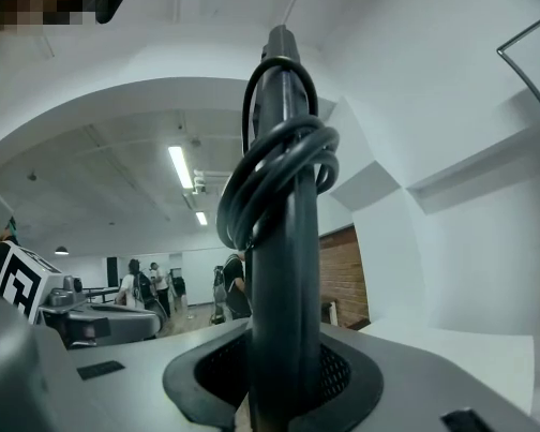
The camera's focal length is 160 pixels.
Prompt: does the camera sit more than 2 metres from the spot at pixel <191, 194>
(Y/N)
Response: Y.

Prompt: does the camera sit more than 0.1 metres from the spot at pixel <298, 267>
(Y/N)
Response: N.

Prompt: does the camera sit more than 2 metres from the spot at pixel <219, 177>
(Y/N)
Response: Y.

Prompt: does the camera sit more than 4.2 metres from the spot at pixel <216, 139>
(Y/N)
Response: N.

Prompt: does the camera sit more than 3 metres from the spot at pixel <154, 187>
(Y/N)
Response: Y.

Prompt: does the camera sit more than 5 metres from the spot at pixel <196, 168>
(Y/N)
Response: N.

